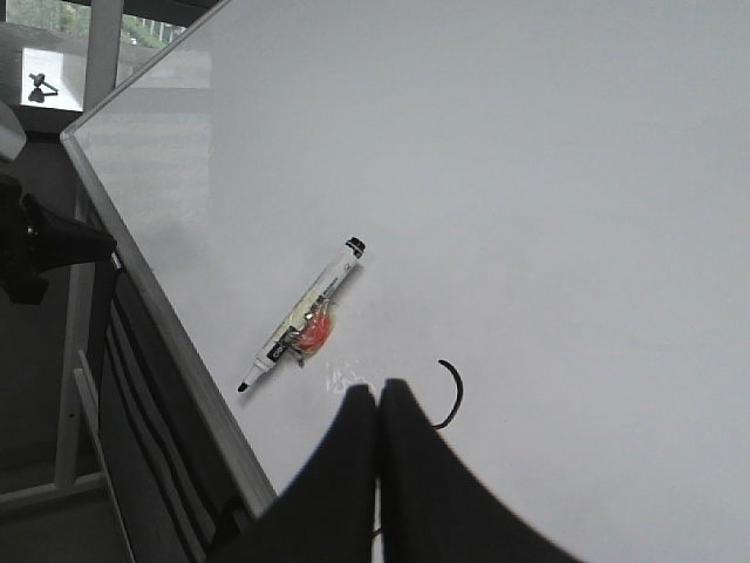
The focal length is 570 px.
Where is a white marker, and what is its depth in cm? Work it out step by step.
Position in the image: (329, 280)
Edge pixels: (239, 391), (361, 241)
Apparent span = √((361 − 239)² + (391 − 241)²) = 193 px
True span ≈ 14.0 cm
Distance = focal length × true span ÷ apparent span = 570 × 14.0 ÷ 193 = 41.3 cm
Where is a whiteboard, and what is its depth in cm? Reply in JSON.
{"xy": [534, 163], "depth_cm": 42.7}
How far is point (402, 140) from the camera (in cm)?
50.5
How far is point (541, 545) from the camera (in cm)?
6.2
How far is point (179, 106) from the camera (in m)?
0.727
